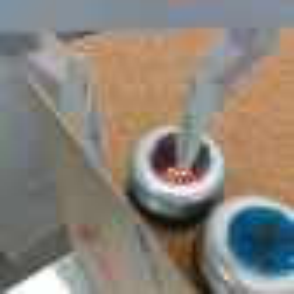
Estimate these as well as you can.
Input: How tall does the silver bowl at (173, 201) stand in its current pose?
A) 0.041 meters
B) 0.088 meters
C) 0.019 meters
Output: A
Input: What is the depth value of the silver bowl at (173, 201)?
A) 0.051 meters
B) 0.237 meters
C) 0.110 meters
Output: B
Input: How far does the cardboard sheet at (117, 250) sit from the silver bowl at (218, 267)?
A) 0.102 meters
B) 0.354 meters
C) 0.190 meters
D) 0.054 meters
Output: C
